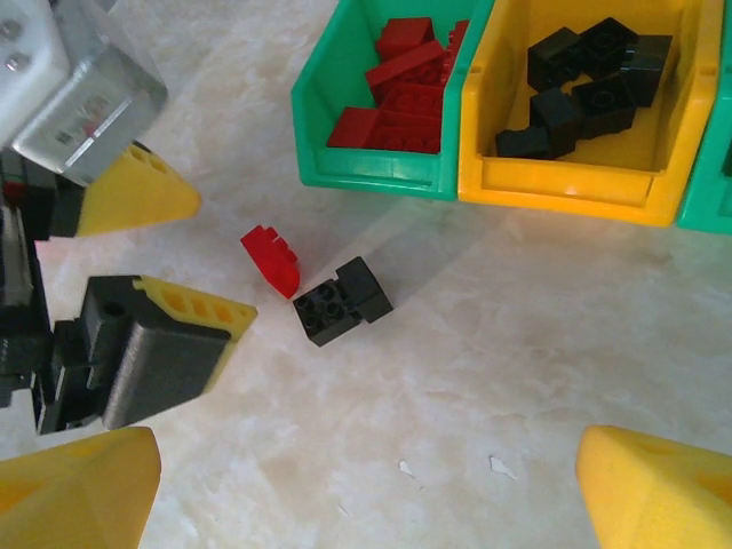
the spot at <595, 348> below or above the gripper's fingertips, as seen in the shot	above
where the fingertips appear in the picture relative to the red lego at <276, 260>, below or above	below
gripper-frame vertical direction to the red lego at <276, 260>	down
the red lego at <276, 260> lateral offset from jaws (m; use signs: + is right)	-0.062
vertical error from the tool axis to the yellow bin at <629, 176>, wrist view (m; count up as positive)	0.017
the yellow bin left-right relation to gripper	right
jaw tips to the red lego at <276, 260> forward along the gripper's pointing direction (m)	0.218
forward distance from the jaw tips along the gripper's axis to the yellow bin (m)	0.172
